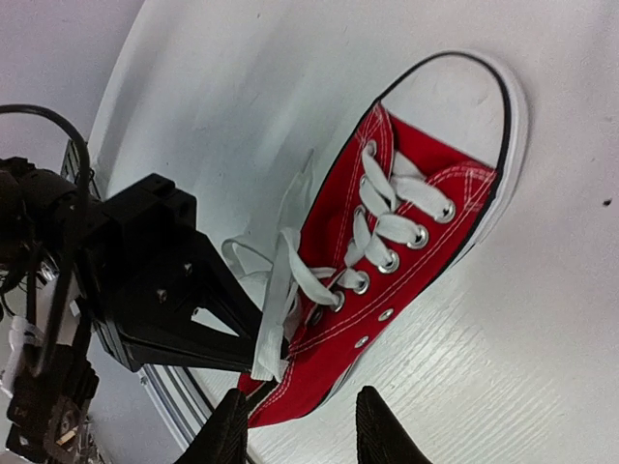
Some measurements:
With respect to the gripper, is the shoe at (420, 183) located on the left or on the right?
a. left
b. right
b. right
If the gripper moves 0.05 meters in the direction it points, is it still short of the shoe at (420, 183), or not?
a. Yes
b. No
a. Yes
